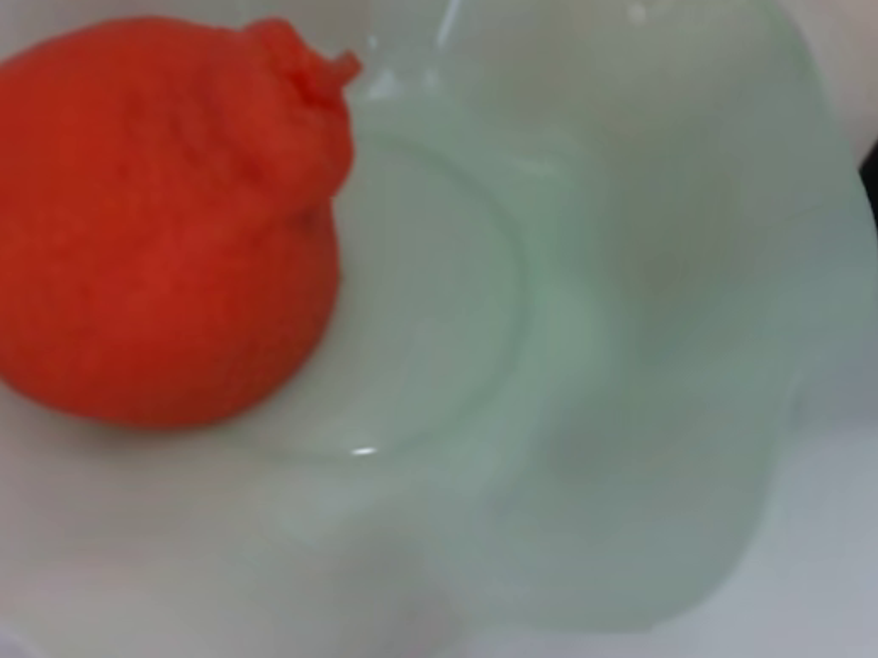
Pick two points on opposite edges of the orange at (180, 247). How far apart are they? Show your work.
Real span ≈ 8.1 cm
Edges: (180, 21), (180, 427)
Apparent span = 427 - 21 = 406 px
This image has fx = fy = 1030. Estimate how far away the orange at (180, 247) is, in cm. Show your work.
Distance from the camera = focal length · real span / apparent span = 1030 · 8.1 / 406 = 20.5 cm
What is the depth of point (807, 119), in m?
0.225
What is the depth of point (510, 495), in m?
0.222
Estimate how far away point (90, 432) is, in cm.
22.0
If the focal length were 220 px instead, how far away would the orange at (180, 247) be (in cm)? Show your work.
Distance from the camera = focal length · real span / apparent span = 220 · 8.1 / 406 = 4.4 cm
